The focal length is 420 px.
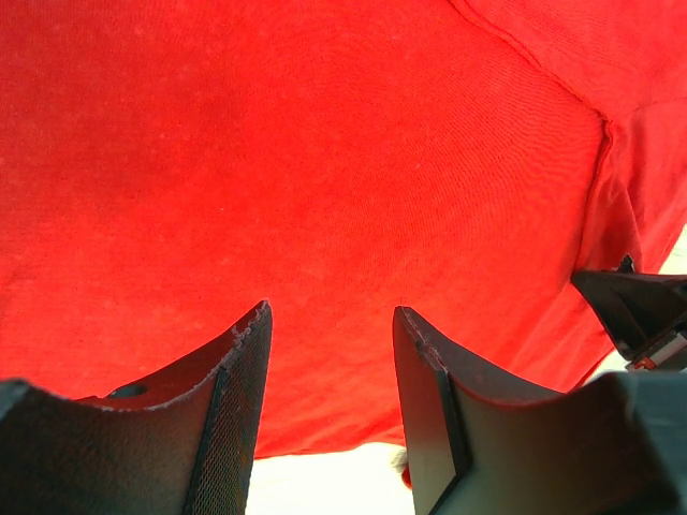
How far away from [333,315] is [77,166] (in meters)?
0.147

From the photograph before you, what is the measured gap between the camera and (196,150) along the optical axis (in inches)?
6.75

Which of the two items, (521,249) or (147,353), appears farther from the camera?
(521,249)

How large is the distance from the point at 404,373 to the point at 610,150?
0.891 ft

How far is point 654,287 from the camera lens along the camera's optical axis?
0.293 m

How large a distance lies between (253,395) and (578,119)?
0.275 m

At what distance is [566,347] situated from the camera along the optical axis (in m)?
0.407

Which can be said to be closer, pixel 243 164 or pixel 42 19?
pixel 42 19

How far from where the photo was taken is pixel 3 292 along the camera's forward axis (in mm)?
160

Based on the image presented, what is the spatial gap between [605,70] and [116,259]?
0.300 m

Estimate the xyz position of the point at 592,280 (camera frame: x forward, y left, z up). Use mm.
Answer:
(338, -200, -17)

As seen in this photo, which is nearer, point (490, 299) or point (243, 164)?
point (243, 164)

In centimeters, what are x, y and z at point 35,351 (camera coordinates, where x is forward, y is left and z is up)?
(17.4, 12.9, -3.8)

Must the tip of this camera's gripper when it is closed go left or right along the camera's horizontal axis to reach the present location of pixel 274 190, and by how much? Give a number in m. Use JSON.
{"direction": "left", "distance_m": 0.029}

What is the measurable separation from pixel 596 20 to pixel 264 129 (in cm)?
20.9

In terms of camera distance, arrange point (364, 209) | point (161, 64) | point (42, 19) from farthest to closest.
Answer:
1. point (364, 209)
2. point (161, 64)
3. point (42, 19)

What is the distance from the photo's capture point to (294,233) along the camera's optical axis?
210mm

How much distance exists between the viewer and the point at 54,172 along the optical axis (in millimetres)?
151

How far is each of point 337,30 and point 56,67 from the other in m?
0.107

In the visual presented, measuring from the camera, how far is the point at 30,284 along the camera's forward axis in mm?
163

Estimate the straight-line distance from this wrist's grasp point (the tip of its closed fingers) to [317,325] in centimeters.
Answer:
9.7

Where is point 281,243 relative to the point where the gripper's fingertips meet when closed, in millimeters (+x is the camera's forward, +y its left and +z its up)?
(60, 28, 27)

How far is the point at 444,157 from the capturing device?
23.6 centimetres

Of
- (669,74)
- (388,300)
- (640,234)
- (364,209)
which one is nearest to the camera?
(364,209)

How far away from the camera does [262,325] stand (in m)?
0.128

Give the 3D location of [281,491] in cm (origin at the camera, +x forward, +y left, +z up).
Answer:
(29.7, 4.5, -16.5)

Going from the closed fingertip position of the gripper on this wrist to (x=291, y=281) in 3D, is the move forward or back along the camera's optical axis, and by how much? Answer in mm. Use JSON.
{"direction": "forward", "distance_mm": 72}
